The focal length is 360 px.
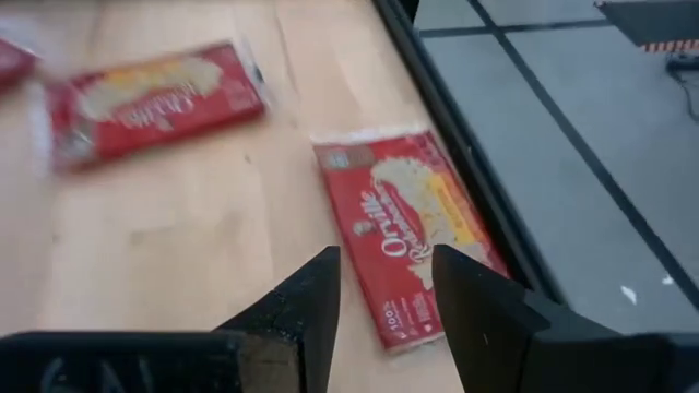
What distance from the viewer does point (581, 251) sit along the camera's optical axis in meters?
1.20

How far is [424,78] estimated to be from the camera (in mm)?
331

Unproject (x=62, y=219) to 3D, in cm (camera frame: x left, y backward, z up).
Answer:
(19.6, -23.8, -1.4)

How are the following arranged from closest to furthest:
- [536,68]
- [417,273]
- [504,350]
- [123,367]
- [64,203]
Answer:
1. [123,367]
2. [504,350]
3. [417,273]
4. [64,203]
5. [536,68]

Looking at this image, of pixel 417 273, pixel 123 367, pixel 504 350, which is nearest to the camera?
pixel 123 367

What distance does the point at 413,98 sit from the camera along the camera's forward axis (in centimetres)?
32.9

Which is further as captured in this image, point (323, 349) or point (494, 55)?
point (494, 55)

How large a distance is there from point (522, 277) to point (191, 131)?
0.860ft

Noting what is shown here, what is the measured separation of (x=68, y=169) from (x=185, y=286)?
0.413 feet

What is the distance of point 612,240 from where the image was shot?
1237 mm

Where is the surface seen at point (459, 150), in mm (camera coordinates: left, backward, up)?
(-87, -286, 40)

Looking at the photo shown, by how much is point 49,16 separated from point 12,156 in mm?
180

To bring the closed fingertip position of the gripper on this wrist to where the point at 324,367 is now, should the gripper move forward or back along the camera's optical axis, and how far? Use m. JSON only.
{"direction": "back", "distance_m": 0.029}

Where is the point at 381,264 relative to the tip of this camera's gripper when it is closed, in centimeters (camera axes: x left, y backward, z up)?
(-0.9, -11.6, -2.3)

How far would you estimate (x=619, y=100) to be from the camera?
162.8cm

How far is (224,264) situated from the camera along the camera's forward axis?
231 mm

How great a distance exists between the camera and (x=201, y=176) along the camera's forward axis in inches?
10.45

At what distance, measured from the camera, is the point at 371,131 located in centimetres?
30.2

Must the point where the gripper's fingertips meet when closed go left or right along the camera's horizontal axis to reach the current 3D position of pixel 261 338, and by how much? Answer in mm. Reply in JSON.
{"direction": "left", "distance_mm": 21}

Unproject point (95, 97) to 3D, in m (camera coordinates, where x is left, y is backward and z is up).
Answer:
(0.206, -0.282, 0.082)

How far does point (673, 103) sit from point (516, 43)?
0.77m

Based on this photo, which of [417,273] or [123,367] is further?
[417,273]

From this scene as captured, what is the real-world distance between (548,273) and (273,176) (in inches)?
8.01

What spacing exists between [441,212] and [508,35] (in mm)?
1965

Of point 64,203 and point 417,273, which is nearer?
point 417,273

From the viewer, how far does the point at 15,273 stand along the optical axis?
217 millimetres

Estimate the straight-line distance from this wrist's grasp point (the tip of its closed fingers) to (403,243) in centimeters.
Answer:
12.8
